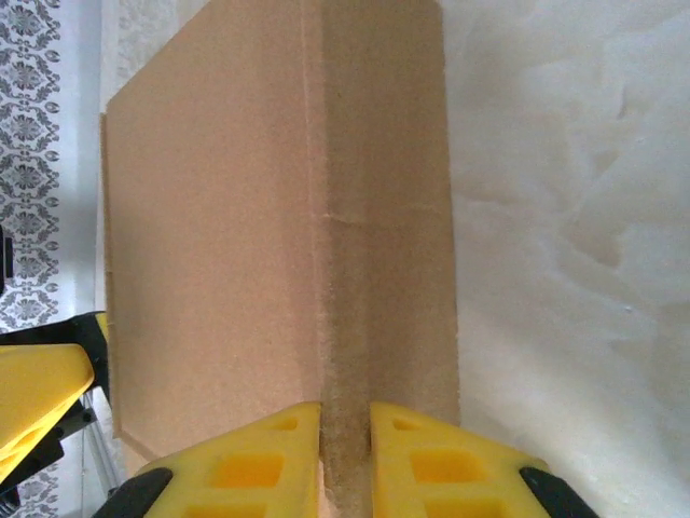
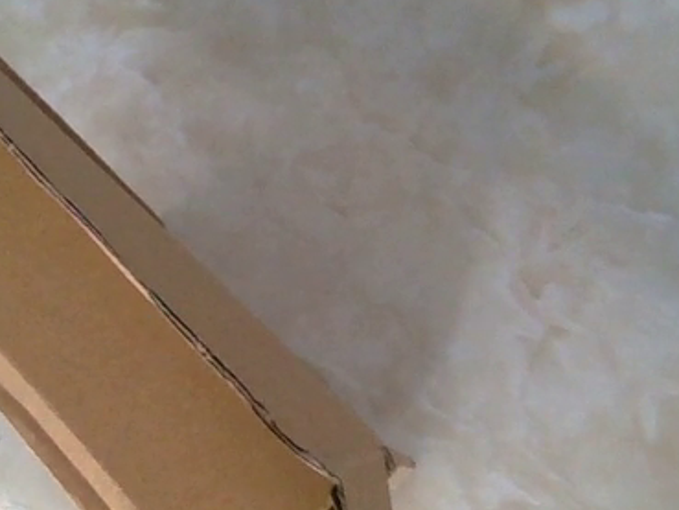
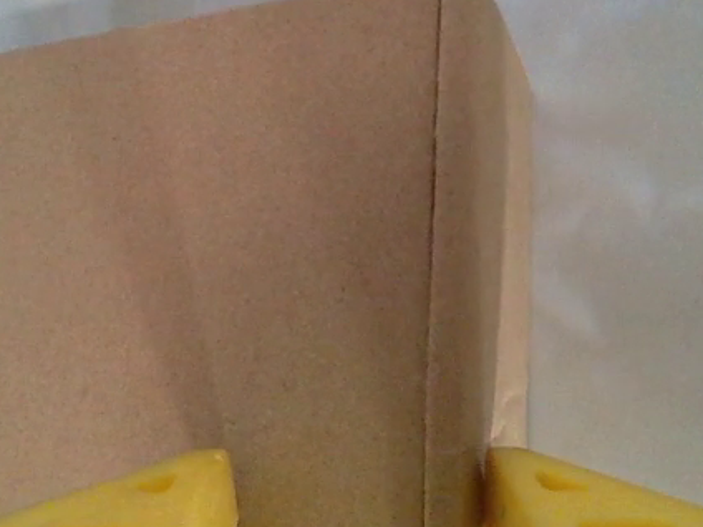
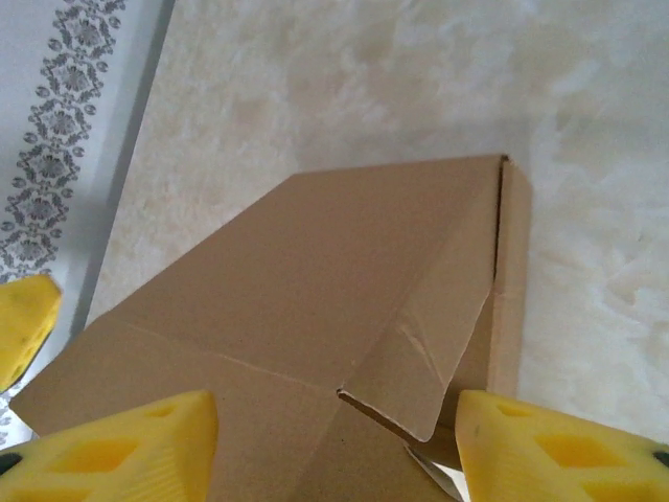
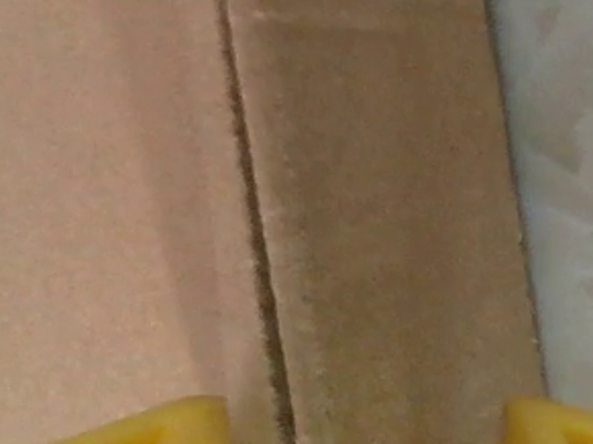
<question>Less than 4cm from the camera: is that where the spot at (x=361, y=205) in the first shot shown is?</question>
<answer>No.</answer>
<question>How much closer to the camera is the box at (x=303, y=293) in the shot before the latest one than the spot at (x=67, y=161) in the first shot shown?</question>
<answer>39.4cm.</answer>
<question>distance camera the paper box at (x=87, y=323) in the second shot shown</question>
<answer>~14.9cm.</answer>
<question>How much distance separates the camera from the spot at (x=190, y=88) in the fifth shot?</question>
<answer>~9.3cm.</answer>
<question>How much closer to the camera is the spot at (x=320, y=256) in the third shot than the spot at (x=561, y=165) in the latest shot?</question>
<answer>2.4cm.</answer>
